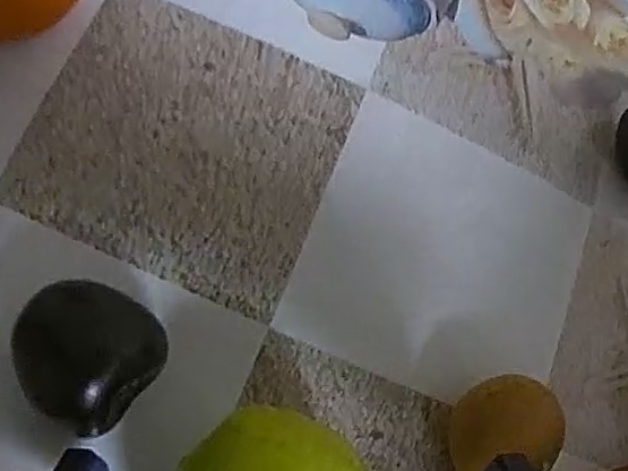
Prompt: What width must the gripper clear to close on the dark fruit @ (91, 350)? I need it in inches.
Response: 1.0

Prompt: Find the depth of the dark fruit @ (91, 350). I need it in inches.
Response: 4.6

